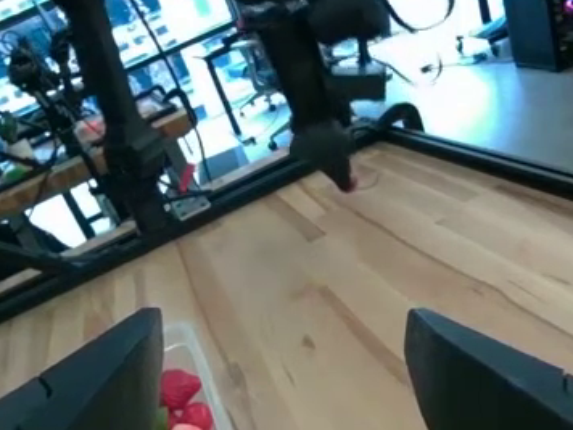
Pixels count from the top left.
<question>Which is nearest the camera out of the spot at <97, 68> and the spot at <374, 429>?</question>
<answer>The spot at <374, 429></answer>
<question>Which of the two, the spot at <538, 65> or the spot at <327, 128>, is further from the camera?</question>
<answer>The spot at <538, 65></answer>
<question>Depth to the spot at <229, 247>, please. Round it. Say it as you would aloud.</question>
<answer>Sixty-eight centimetres</answer>
